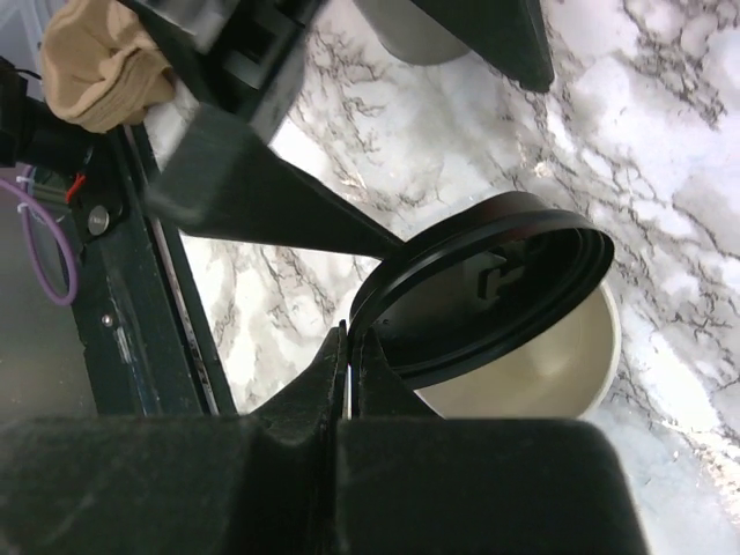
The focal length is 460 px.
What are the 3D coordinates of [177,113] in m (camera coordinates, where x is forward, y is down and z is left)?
(0.429, -0.158, 0.186)

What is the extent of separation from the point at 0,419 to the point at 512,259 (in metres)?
0.605

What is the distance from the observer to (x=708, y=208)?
0.811 ft

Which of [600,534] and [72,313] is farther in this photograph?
[72,313]

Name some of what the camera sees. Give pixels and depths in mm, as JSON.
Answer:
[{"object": "lid", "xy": [485, 289], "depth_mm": 176}]

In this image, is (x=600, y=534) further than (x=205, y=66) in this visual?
No

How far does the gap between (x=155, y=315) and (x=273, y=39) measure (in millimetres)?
359

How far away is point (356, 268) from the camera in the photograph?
0.335 m

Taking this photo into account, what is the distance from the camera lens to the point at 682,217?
0.252 metres

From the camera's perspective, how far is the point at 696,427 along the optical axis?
242 millimetres

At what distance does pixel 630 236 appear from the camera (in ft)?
0.860

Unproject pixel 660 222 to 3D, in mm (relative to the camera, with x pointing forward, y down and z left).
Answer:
(256, -33, -164)

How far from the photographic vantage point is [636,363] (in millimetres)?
256

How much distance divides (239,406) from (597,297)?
28.5 centimetres

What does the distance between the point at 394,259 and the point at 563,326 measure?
125mm

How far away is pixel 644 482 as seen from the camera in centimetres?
25.0

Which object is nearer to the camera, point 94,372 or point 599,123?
point 599,123

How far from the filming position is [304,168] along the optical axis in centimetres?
36.2
